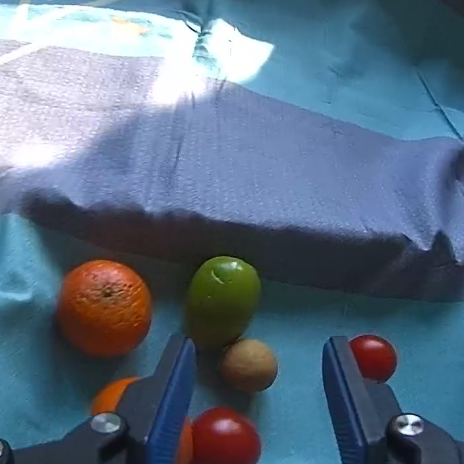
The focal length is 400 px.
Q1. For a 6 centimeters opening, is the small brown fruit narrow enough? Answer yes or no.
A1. yes

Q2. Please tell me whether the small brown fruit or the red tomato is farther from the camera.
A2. the small brown fruit

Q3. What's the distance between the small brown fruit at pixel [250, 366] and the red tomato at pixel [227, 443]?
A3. 3.7 centimeters

